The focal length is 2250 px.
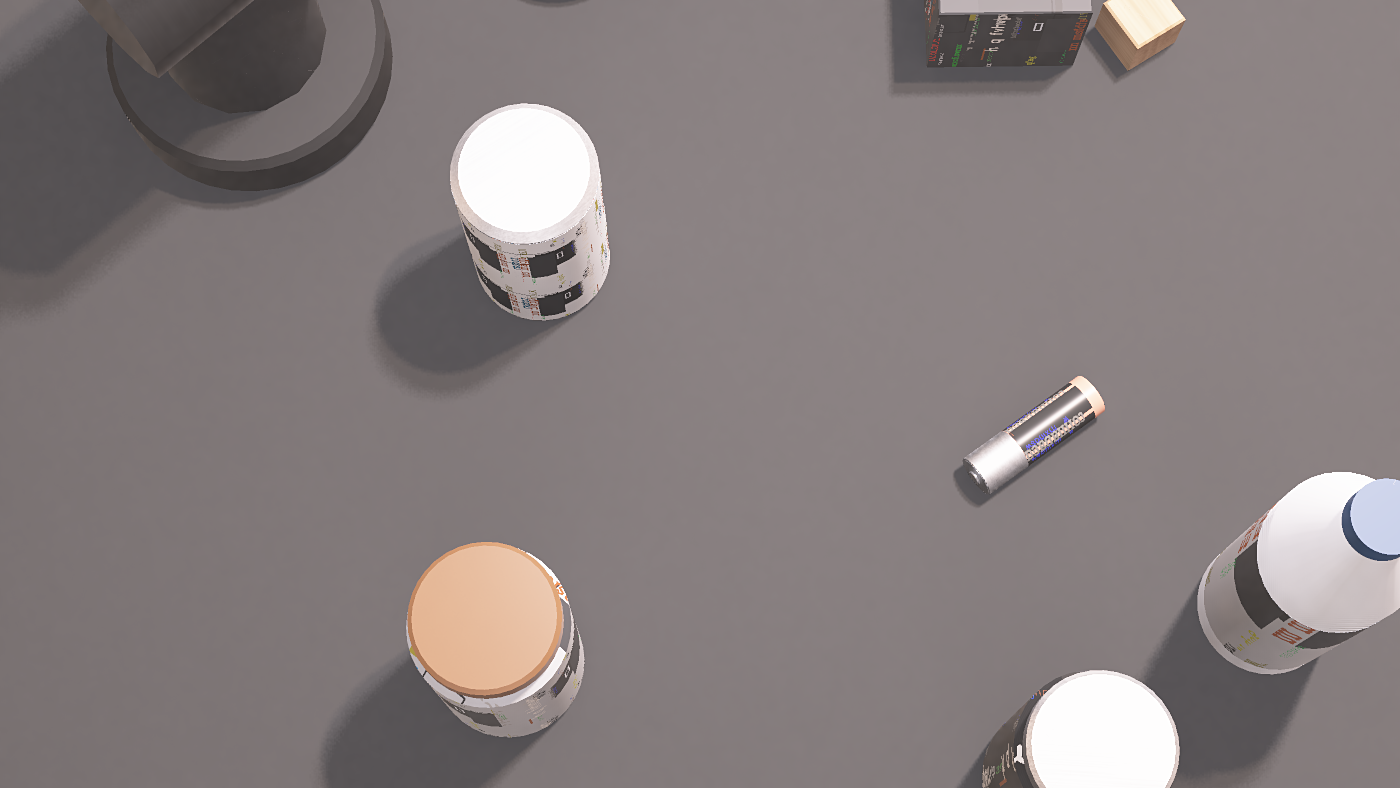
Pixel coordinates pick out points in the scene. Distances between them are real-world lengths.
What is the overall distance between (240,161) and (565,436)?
0.673 ft

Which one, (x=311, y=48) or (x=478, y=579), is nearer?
(x=478, y=579)

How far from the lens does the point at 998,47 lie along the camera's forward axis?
1.111 m

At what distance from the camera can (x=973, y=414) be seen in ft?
3.566

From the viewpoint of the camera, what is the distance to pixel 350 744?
1.046m

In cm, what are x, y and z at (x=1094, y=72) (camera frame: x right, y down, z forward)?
(19.8, -16.2, 113.4)

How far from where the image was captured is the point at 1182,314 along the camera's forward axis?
43.30 inches

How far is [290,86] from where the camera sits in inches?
42.69

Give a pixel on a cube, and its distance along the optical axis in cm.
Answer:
[1138,28], 110.8 cm

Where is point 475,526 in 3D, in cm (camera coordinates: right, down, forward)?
(-10.7, 6.3, 107.3)

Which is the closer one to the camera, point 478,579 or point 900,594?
point 478,579

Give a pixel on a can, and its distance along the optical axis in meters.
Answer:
[532,210], 0.986 meters

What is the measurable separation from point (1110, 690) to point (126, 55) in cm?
56.1

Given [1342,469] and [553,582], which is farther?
[1342,469]

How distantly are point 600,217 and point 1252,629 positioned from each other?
13.53 inches

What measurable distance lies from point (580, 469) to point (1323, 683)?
1.192ft

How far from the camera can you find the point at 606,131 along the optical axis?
3.694ft

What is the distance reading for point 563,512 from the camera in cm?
107.5

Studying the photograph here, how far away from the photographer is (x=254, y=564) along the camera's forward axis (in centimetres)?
106.8
